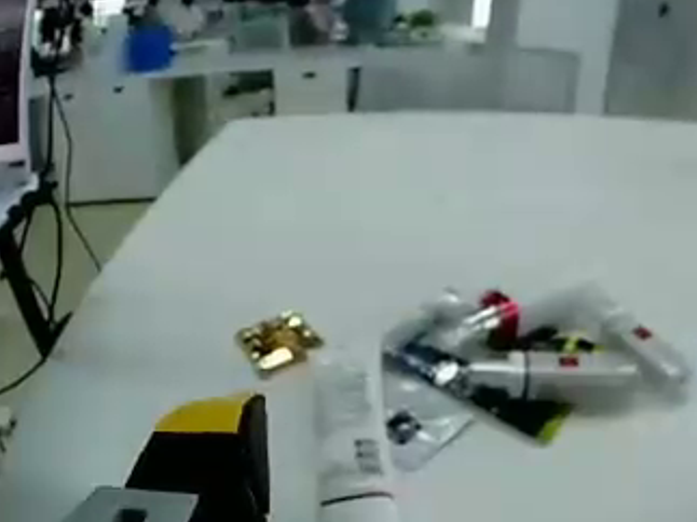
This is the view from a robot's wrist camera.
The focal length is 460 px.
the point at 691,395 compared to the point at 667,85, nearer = the point at 691,395
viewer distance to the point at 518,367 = 11.4 inches
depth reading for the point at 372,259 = 19.4 inches
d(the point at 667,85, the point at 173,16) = 206.4 inches
